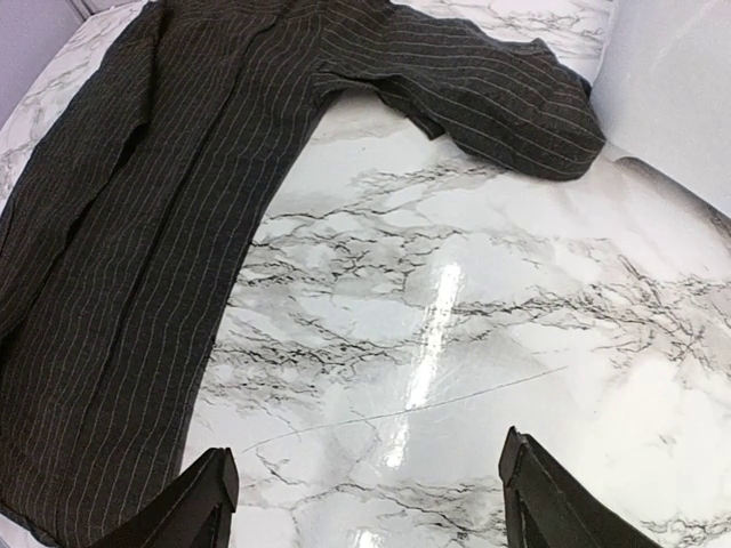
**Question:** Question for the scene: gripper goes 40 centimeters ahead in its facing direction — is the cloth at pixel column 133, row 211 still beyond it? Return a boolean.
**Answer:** false

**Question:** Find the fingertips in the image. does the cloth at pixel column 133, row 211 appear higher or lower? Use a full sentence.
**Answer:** The cloth at pixel column 133, row 211 is higher in the image.

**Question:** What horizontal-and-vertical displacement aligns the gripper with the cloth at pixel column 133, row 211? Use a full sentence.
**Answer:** Depth aside, aligning with the cloth at pixel column 133, row 211 needs a move of 17.5 centimeters left and 1.0 centimeters up.

